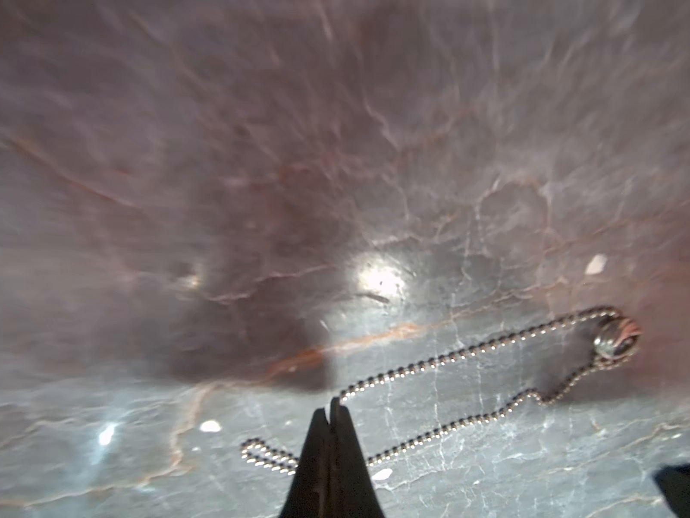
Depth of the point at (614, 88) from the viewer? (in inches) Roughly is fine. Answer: around 3 inches
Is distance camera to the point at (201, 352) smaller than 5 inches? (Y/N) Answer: Y
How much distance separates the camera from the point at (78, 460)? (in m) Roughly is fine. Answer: around 0.10 meters
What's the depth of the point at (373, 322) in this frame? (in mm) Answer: around 96 millimeters
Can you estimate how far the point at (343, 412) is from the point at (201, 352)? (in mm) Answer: around 47 millimeters
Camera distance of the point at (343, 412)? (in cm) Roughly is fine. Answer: around 9 centimeters
